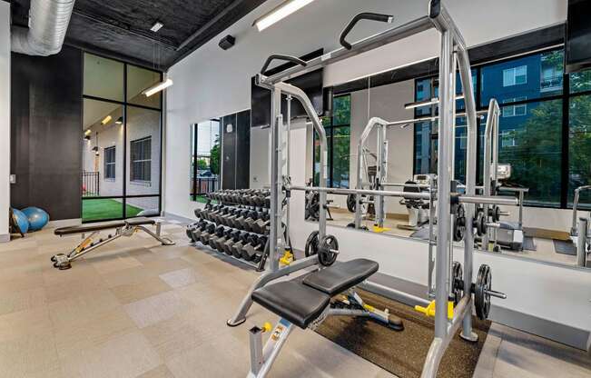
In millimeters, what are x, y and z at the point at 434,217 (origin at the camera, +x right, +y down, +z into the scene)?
(934, 193, 1892)

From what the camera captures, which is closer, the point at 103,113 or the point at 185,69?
the point at 185,69

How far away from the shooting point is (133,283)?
2806 mm

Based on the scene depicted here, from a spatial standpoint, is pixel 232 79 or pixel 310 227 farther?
pixel 232 79

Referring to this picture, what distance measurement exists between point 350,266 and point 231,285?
56.5 inches

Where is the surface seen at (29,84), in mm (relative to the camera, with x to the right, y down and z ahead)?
(-4939, -1946, 5211)

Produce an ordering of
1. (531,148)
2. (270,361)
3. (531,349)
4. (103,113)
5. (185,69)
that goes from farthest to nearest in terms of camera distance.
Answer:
(103,113)
(185,69)
(531,148)
(531,349)
(270,361)

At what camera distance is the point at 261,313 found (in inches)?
88.3

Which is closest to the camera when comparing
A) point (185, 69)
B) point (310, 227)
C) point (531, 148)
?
point (531, 148)

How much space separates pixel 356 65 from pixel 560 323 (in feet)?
8.95

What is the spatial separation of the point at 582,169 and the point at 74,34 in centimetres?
785

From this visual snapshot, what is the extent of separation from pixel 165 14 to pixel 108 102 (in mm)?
2690

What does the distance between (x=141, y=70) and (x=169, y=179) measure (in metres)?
2.81

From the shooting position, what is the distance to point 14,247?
4017 millimetres

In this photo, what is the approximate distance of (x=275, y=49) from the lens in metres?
4.07

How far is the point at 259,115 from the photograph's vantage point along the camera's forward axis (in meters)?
4.24

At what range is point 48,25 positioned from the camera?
145 inches

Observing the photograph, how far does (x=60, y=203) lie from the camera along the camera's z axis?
560 centimetres

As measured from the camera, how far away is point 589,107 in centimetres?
213

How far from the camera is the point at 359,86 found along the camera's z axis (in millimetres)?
3136

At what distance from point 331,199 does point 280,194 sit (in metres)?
1.35

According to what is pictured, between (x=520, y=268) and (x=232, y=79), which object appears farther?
(x=232, y=79)

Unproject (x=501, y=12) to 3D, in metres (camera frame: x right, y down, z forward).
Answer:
(1.54, -1.32, 2.11)
